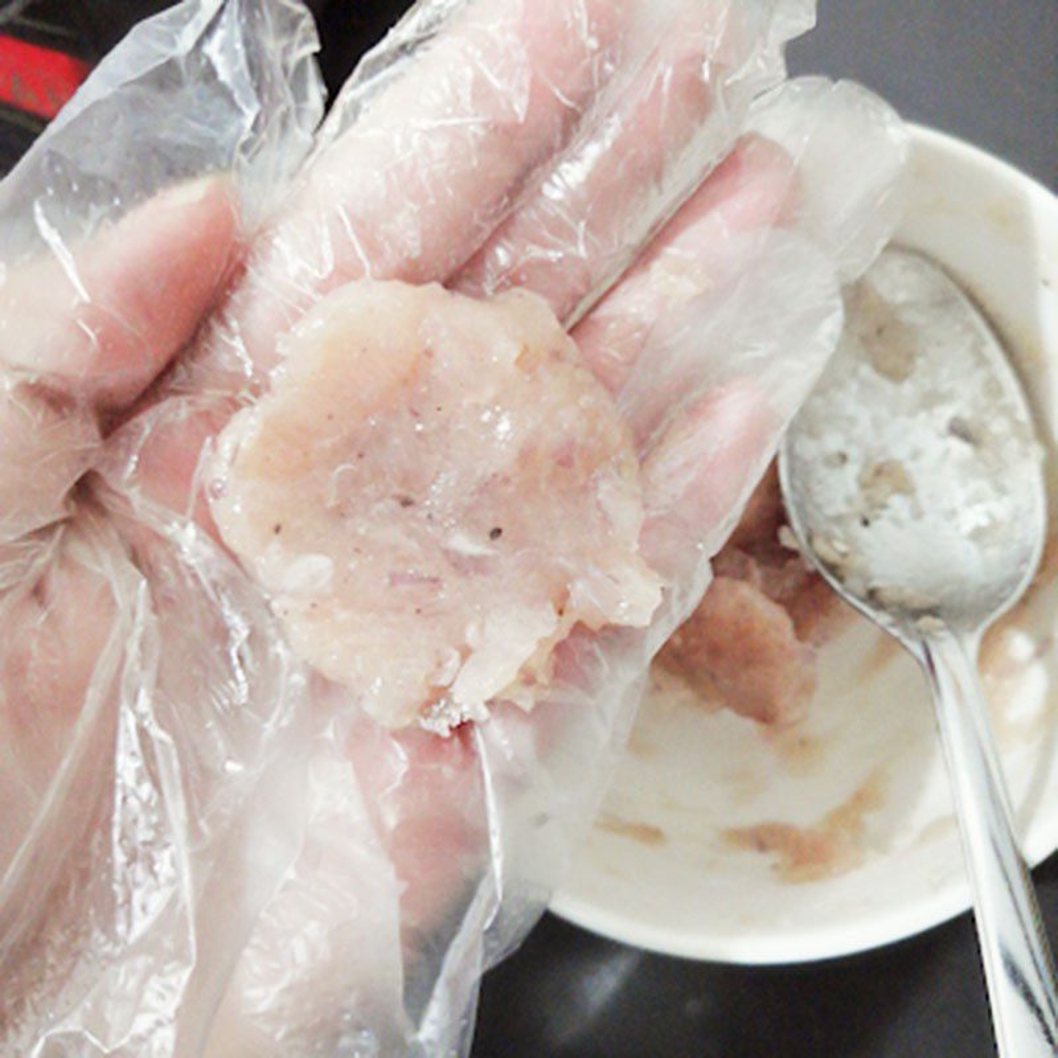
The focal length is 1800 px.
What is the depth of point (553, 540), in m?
0.255
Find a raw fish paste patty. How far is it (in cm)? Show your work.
Position in the image: (433, 500)
Endpoints: (322, 302), (540, 687)
Apparent span = sqrt((540 - 322)^2 + (687 - 302)^2) = 442 px
Actual span ≈ 6.2 cm
Depth = focal length * actual span / apparent span = 1800 * 6.2 / 442 = 25.2 cm
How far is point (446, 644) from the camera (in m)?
0.251
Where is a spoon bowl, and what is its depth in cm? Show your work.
Position in the image: (918, 459)
Endpoints: (894, 249), (914, 646)
Apparent span = sqrt((914 - 894)^2 + (646 - 249)^2) = 398 px
Actual span ≈ 6.8 cm
Depth = focal length * actual span / apparent span = 1800 * 6.8 / 398 = 30.8 cm
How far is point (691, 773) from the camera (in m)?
0.313
